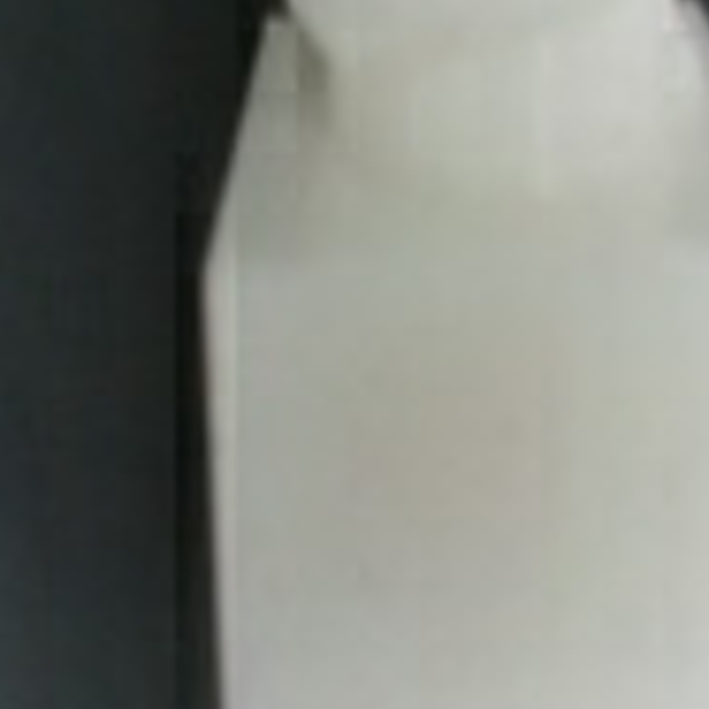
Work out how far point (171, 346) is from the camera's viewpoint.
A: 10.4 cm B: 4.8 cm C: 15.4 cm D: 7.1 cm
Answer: A: 10.4 cm
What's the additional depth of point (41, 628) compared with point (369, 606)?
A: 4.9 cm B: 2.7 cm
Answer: A: 4.9 cm
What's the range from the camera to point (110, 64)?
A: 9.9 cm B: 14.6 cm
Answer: A: 9.9 cm
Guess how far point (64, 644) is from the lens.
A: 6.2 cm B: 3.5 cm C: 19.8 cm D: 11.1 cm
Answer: D: 11.1 cm
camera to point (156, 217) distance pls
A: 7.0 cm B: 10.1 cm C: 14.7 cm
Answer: B: 10.1 cm
